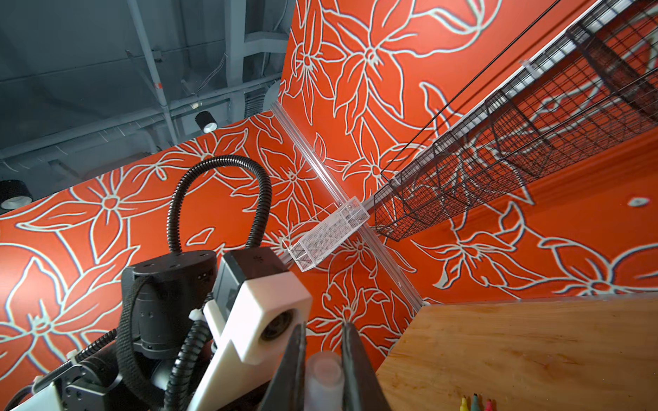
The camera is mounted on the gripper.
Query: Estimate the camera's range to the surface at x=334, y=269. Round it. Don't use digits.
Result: eighty-four centimetres
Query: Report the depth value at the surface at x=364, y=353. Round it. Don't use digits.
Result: seven centimetres
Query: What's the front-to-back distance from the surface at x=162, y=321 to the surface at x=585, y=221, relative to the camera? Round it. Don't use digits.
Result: twenty-eight centimetres
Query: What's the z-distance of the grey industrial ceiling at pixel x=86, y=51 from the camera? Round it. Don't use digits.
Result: one hundred seventy-two centimetres
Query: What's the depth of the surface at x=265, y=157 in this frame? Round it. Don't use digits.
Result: ninety centimetres
